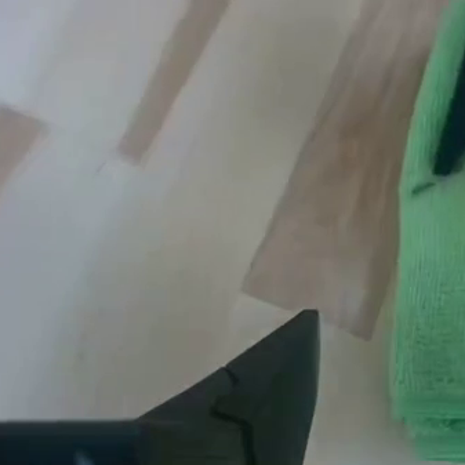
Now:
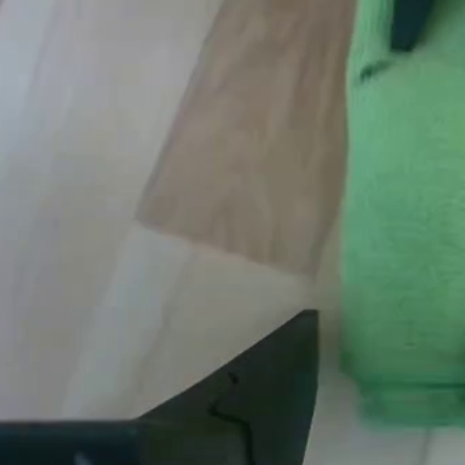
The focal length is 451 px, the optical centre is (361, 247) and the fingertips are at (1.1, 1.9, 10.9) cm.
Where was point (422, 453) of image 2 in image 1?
out of view
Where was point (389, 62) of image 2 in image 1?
[433, 182]
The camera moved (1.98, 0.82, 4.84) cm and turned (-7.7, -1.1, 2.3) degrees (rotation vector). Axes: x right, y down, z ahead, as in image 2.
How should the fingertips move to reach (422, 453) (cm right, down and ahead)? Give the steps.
Match in image 1: out of view, so can't triangulate
Depth by eye ≈ 12.0 cm
Right of the camera = (x - centre x) × depth / focal length = (422 - 361) × 12.0 / 451 = 1.6 cm
Down from the camera = (y - centre y) × depth / focal length = (453 - 247) × 12.0 / 451 = 5.5 cm
Offset = (right, down, depth) - fingertips = (1.6, 5.5, 12.0) - (1.1, 1.9, 10.9) = (0.5, 3.6, 1.1) cm
Between the fingers? no
